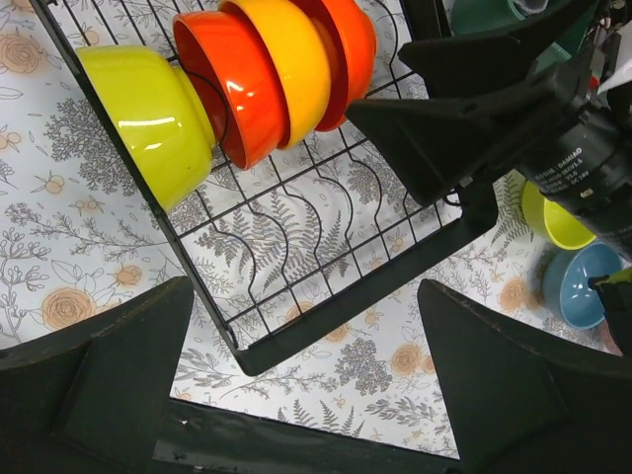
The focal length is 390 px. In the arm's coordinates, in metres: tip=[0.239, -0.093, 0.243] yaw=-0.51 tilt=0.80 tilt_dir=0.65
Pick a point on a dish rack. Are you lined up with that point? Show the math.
Dish rack: at (314, 234)
Where the gripper would land if lowered vertically: (214, 224)
Gap right in the image ≈ 0.100 m
Gap up in the image ≈ -0.014 m
Image right, in the arm's axes = (cos(yaw), sin(yaw)) = (cos(-0.51), sin(-0.51)) = (0.873, -0.488)
Image up, in the arm's axes = (-sin(yaw), cos(yaw)) = (0.488, 0.873)
Move = gap right * image right + gap up * image up = 0.100 * (0.873, -0.488) + (-0.014) * (0.488, 0.873) = (0.080, -0.061) m
New position = tip + move = (0.239, -0.093) + (0.080, -0.061) = (0.319, -0.154) m
Distance to move = sqrt(0.080^2 + (-0.061)^2) = 0.101 m
Lined up (within 0.02 m)? 0.101 >= 0.02, so no
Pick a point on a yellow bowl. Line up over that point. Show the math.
Yellow bowl: at (152, 104)
Where the gripper would land if lowered vertically: (214, 224)
Gap right in the image ≈ -0.049 m
Gap up in the image ≈ 0.082 m
Image right, in the arm's axes = (cos(yaw), sin(yaw)) = (cos(-0.51), sin(-0.51)) = (0.873, -0.488)
Image up, in the arm's axes = (-sin(yaw), cos(yaw)) = (0.488, 0.873)
Move = gap right * image right + gap up * image up = -0.049 * (0.873, -0.488) + 0.082 * (0.488, 0.873) = (-0.003, 0.095) m
New position = tip + move = (0.239, -0.093) + (-0.003, 0.095) = (0.236, 0.002) m
Distance to move = sqrt((-0.003)^2 + 0.095^2) = 0.095 m
Lined up before moving (within 0.02 m)? 0.095 >= 0.02, so no
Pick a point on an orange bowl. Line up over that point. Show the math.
Orange bowl: at (220, 48)
Where the gripper would land if lowered vertically: (214, 224)
Gap right in the image ≈ -0.010 m
Gap up in the image ≈ 0.117 m
Image right, in the arm's axes = (cos(yaw), sin(yaw)) = (cos(-0.51), sin(-0.51)) = (0.873, -0.488)
Image up, in the arm's axes = (-sin(yaw), cos(yaw)) = (0.488, 0.873)
Move = gap right * image right + gap up * image up = -0.010 * (0.873, -0.488) + 0.117 * (0.488, 0.873) = (0.048, 0.107) m
New position = tip + move = (0.239, -0.093) + (0.048, 0.107) = (0.287, 0.014) m
Distance to move = sqrt(0.048^2 + 0.107^2) = 0.117 m
Lined up before moving (within 0.02 m)? 0.117 >= 0.02, so no
